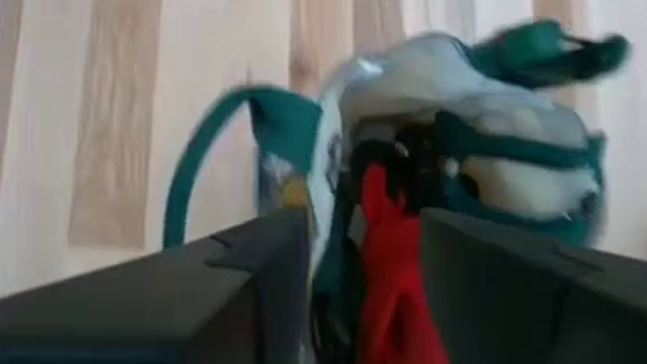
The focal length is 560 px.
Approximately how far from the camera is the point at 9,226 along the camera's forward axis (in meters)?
0.343

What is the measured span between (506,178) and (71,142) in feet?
0.863

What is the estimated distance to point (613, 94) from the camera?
0.398m

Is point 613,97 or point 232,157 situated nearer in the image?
point 232,157

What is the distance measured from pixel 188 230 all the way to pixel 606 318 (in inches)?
12.62

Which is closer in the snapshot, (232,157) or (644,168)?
(232,157)

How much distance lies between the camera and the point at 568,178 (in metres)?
0.249

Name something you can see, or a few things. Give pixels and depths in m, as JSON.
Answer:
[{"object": "green loop handles", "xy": [213, 159], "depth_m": 0.361}]

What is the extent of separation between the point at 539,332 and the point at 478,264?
0.048 feet

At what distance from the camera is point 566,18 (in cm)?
40.1

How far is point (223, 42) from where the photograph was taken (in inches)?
14.61

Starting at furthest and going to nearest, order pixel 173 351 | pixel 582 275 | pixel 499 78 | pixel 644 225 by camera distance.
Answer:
pixel 644 225
pixel 499 78
pixel 582 275
pixel 173 351

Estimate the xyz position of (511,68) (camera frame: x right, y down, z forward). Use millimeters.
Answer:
(86, -52, 255)

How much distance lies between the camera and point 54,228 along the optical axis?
34.6cm

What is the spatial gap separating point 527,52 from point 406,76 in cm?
5.5

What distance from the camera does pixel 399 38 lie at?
385mm

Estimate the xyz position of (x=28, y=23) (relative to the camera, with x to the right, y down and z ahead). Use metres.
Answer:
(-0.195, -0.105, 0.358)

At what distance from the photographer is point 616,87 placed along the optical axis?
0.399 metres
